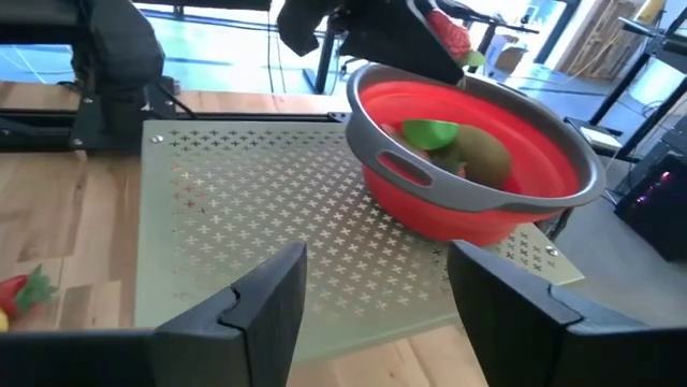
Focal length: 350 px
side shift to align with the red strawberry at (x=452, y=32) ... right by 6 cm
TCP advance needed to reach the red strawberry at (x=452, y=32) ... 16 cm
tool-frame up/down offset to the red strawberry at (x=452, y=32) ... up by 7 cm
